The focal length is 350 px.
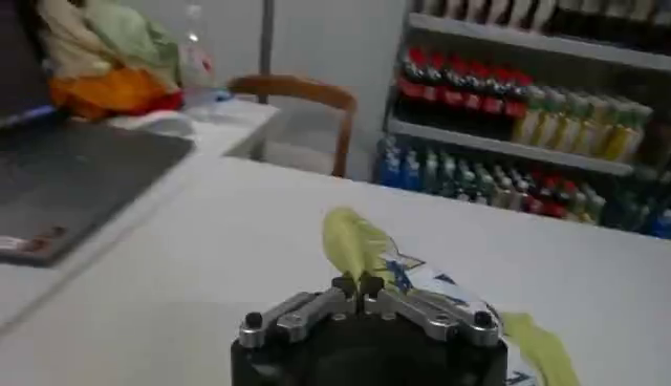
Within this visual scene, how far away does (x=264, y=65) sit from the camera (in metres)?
1.798

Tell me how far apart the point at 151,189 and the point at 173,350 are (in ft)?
0.928

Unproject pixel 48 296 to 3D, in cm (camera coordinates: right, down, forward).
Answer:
(-25.4, 8.7, 30.2)

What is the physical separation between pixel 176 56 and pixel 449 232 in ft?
2.364

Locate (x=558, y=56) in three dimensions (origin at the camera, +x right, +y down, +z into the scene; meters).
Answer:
(0.924, -0.588, 1.428)

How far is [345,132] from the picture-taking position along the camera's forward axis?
1191mm

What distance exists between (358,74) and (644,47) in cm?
110.7

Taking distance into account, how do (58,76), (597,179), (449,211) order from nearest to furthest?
(449,211) → (58,76) → (597,179)

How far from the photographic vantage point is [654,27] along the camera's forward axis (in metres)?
1.097

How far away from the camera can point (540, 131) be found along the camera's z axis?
1237 mm

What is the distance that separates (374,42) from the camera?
1683 mm

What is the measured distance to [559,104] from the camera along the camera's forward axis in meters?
1.198

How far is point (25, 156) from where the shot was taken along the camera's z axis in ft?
1.587

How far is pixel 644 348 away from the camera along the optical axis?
1.164 ft

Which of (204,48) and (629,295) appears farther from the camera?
(204,48)

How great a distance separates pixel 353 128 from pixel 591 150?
41.89 inches

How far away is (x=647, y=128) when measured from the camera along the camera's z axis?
3.976ft

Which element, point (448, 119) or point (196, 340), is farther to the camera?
point (448, 119)

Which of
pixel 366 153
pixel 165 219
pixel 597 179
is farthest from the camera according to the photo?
pixel 366 153

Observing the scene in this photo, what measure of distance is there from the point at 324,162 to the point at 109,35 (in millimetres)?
981

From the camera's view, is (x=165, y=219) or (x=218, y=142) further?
(x=218, y=142)

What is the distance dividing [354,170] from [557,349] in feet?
5.486

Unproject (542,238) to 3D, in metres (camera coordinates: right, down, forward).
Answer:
(0.317, 0.064, 0.529)
